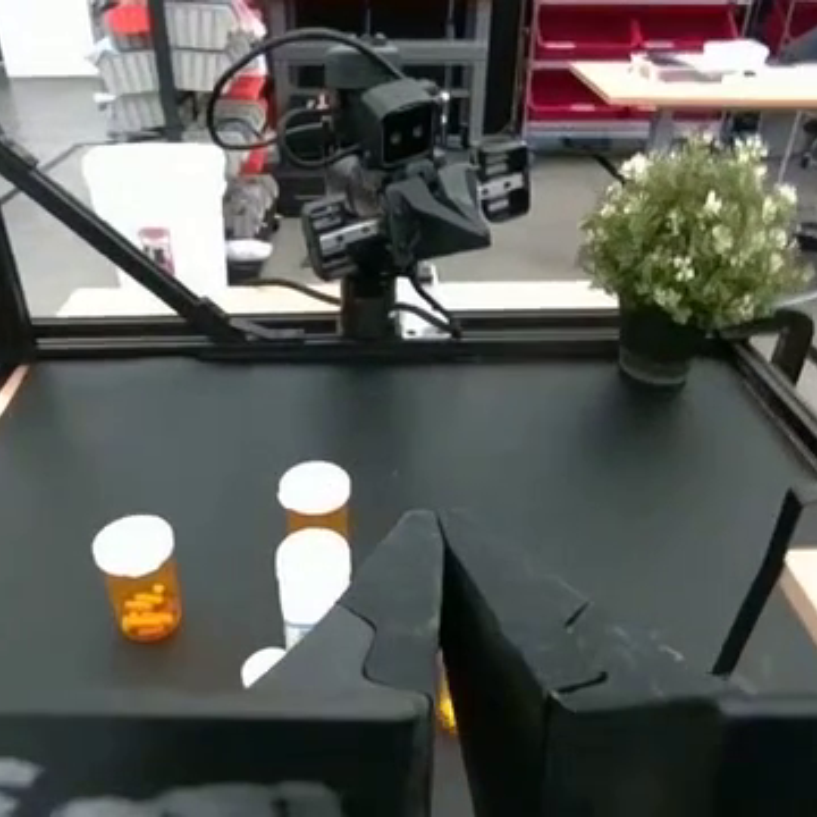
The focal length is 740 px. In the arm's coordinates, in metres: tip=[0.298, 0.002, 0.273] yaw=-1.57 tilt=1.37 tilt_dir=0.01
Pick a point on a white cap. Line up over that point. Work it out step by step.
White cap: at (135, 543)
Spot straight below the gripper: below the picture
Offset right in the picture ≈ -0.152 m
Offset up in the picture ≈ 0.241 m
Picture right, in the arm's axes = (cos(yaw), sin(yaw)) = (cos(-1.57), sin(-1.57)) = (0.001, -1.000)
Picture up, in the arm's axes = (-sin(yaw), cos(yaw)) = (1.000, 0.001)
Move = offset right × picture right + offset up × picture up = -0.152 × (0.001, -1.000) + 0.241 × (1.000, 0.001) = (0.241, 0.152) m
Target = tip + move = (0.298, 0.002) + (0.241, 0.152) = (0.539, 0.154) m
Distance to move = √(0.241² + 0.152²) = 0.285 m
Lined up to begin with (within 0.02 m)? 0.285 ≥ 0.02, so no
